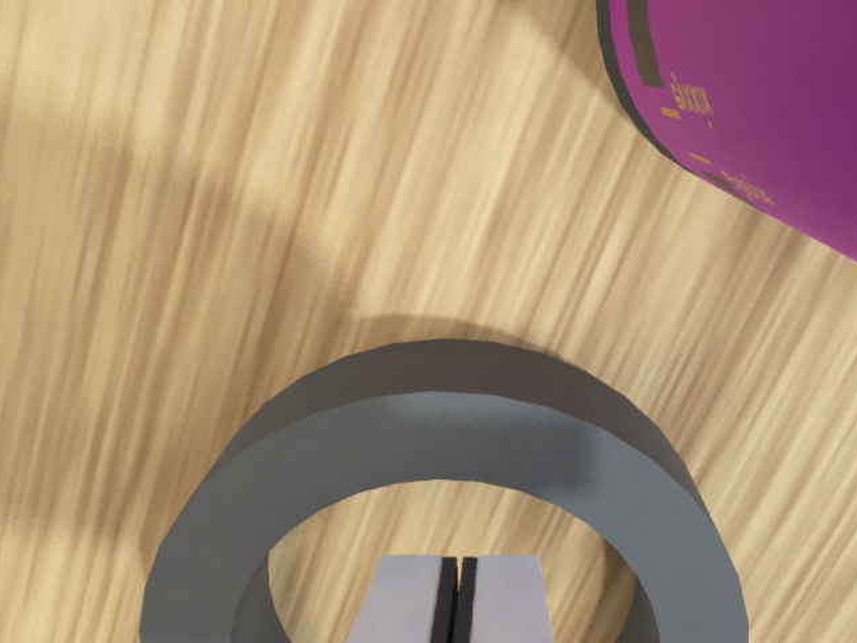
Quick check: fingertips to the roll of tape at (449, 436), along the approach axis, how far?
12 millimetres
can u tell if point (769, 501) is left or right of gripper
right
Depth to point (769, 501), please.
150 millimetres
From the wrist camera's point of view, how high or low is the roll of tape relative to the gripper's aim?
19 millimetres up
